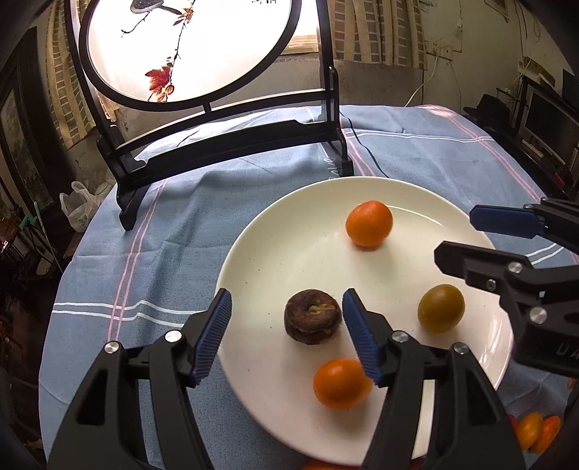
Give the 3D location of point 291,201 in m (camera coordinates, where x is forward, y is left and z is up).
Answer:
(0.217, -0.005, 0.036)

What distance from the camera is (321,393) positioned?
10.7 centimetres

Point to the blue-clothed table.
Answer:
(174, 217)

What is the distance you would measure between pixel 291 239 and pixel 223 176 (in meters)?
0.17

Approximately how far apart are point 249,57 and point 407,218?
0.27 meters

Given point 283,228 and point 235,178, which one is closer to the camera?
point 283,228

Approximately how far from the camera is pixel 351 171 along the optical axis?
0.28 m

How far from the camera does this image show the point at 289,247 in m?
0.21

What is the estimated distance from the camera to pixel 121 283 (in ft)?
0.69

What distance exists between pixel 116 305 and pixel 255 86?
0.94 metres

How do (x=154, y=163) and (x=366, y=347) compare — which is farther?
(x=154, y=163)

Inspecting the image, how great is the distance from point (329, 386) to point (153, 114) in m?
1.17

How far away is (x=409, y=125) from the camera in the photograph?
0.39 metres

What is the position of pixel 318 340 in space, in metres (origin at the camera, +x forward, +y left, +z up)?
(0.141, -0.022, -0.070)

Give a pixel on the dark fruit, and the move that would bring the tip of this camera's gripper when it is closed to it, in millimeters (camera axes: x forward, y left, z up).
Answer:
[313, 317], offset (12, -18, -19)

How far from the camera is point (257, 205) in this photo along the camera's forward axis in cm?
27.2

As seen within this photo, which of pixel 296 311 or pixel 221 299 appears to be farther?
pixel 296 311

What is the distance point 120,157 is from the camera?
0.27 m

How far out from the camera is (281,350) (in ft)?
0.49
